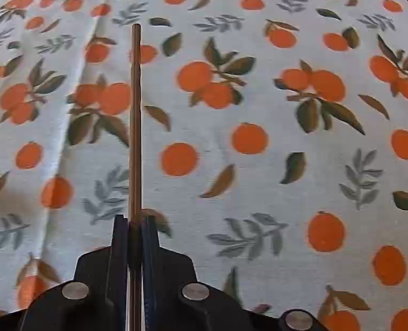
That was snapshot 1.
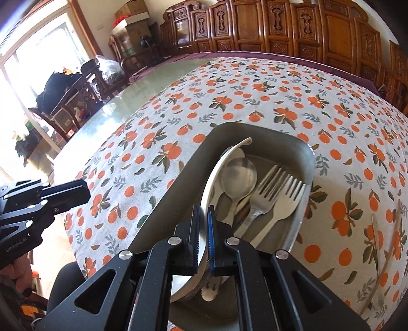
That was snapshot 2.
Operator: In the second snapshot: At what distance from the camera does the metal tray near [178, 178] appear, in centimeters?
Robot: 15.6 centimetres
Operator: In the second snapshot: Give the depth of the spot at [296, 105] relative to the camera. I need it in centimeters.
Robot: 25.8 centimetres
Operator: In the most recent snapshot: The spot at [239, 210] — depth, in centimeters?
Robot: 17.2 centimetres
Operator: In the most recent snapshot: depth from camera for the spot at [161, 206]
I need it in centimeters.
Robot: 14.5 centimetres
